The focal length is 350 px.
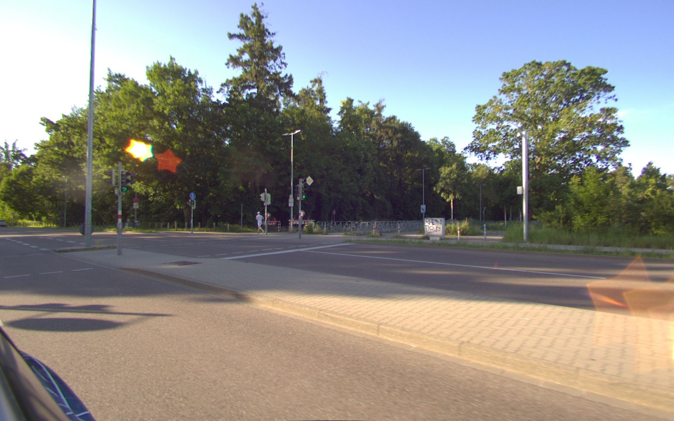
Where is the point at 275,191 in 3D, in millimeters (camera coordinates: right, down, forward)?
(-6825, -2098, 42278)

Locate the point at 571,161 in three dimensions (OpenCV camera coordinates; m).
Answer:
(36.68, -7.07, 53.59)

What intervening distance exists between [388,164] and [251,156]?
34.5 meters

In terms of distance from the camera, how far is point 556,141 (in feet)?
151

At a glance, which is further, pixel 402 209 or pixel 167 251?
pixel 402 209

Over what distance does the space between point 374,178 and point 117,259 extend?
49062 millimetres

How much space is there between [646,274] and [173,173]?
3446 centimetres

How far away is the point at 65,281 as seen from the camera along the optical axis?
825 centimetres

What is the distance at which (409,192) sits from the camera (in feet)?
226

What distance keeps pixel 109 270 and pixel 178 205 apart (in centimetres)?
2720

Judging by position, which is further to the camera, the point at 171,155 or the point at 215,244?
the point at 171,155

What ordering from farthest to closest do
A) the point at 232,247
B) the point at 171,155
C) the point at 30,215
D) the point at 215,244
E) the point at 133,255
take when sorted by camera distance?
the point at 30,215 → the point at 171,155 → the point at 215,244 → the point at 232,247 → the point at 133,255

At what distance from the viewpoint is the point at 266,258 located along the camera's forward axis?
12262 millimetres

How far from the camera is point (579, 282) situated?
23.9 feet

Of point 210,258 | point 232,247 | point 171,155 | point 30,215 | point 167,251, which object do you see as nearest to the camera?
point 210,258

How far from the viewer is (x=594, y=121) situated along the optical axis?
44829 millimetres

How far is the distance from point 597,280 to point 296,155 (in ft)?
110

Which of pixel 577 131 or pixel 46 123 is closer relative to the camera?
pixel 577 131

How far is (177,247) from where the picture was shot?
1740 centimetres

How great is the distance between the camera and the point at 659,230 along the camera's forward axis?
659 inches

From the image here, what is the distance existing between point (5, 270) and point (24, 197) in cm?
8612

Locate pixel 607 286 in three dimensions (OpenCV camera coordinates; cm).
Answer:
(546, 148, 694)

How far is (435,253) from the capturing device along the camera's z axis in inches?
509
